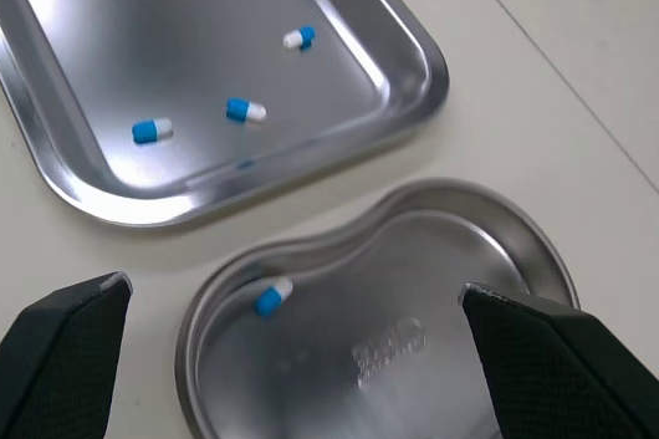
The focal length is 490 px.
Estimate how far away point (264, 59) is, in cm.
26.2
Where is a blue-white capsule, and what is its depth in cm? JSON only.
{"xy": [270, 300], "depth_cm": 20.2}
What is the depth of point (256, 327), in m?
0.20
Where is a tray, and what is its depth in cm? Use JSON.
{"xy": [102, 45], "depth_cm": 25.0}
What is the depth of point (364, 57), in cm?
27.1
